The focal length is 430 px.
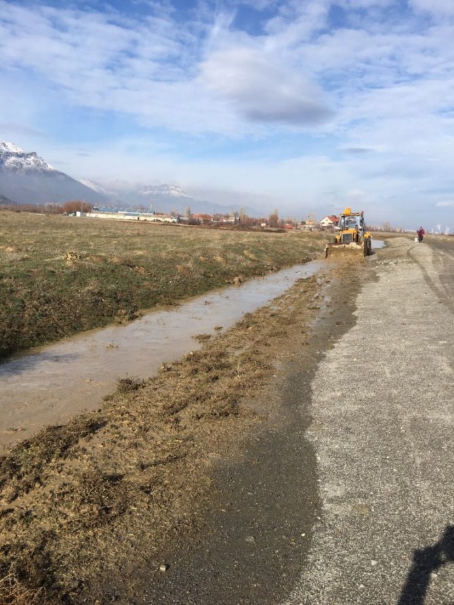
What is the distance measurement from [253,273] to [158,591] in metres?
25.0

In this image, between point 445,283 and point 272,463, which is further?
point 445,283

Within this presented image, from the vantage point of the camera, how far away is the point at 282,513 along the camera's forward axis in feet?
14.2

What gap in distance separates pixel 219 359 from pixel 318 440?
4208mm

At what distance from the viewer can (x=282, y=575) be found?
356 cm

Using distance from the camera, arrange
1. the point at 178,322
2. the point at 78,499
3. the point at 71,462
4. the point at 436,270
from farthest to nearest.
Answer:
the point at 436,270 > the point at 178,322 > the point at 71,462 > the point at 78,499

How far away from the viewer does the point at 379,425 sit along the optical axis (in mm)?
6160

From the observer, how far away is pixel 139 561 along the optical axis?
12.2ft

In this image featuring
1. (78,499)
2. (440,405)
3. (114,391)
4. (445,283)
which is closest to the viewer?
(78,499)

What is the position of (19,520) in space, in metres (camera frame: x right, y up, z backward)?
(-2.07, -2.17, -4.26)

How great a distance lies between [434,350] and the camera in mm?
9641

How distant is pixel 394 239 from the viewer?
74.6 metres

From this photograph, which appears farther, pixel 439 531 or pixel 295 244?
pixel 295 244

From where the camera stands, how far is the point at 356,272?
28.7 m

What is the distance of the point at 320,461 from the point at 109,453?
270cm

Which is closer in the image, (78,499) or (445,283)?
(78,499)

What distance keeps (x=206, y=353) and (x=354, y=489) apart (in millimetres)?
5879

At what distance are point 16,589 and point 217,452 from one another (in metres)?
2.70

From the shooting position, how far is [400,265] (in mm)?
30328

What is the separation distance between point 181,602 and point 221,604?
0.31 m

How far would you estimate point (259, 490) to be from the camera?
4.71 m

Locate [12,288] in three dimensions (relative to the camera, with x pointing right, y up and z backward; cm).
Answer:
(-685, 45, -1369)

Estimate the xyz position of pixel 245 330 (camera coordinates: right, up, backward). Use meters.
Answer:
(0.55, -0.84, -12.66)
